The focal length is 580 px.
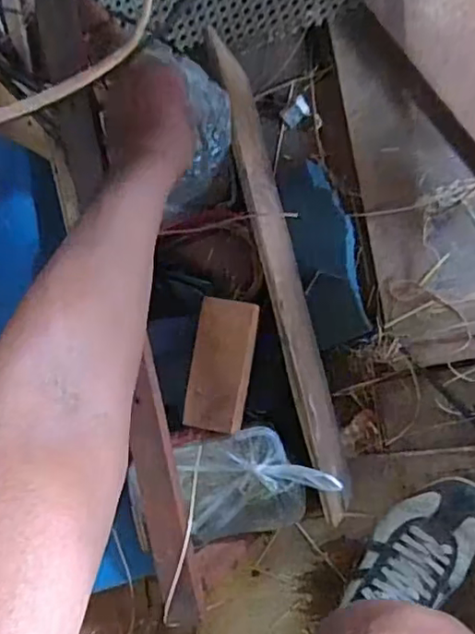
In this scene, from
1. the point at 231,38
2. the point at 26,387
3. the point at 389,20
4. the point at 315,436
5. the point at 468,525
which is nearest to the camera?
the point at 26,387

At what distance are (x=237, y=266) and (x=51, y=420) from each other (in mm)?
456

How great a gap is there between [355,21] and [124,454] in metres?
0.640

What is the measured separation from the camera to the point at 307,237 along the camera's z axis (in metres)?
0.696

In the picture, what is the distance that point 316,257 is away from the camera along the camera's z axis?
2.277ft

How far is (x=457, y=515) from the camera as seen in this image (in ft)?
2.112

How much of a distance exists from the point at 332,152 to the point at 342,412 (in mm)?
321

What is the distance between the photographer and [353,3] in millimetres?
735

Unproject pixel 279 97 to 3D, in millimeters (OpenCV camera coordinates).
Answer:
(52, -277, 767)

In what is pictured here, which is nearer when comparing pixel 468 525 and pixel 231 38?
pixel 468 525

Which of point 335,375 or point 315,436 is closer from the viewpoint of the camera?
point 315,436

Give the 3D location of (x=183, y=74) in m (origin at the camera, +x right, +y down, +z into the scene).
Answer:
(-0.050, -0.218, 0.545)

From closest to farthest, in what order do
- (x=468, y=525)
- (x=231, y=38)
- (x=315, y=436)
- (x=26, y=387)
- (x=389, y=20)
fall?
(x=26, y=387), (x=315, y=436), (x=468, y=525), (x=389, y=20), (x=231, y=38)

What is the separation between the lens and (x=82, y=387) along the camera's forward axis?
0.946 feet

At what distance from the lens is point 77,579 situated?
8.30 inches

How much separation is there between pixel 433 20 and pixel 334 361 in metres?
0.403

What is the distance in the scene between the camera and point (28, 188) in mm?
687

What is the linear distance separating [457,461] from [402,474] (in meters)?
0.065

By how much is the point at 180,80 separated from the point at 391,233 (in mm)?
311

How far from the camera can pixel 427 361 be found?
69.2 cm

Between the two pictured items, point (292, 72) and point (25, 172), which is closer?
point (25, 172)

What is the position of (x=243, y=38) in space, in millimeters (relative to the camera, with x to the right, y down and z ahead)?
(6, -355, 779)

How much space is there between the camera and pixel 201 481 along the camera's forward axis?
583 mm
